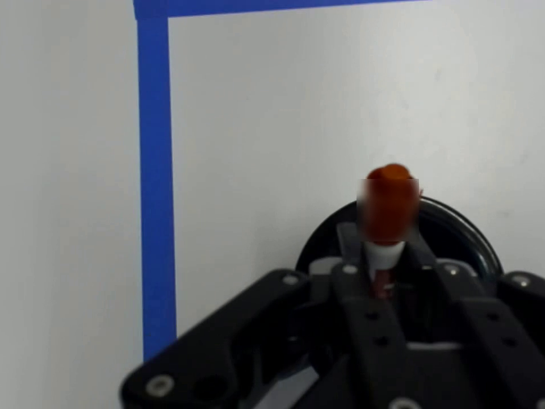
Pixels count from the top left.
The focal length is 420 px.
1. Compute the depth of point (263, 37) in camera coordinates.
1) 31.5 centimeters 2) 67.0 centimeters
1
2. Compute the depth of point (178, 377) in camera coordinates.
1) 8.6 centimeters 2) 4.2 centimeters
1
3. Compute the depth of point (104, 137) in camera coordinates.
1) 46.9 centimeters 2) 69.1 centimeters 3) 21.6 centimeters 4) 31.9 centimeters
4
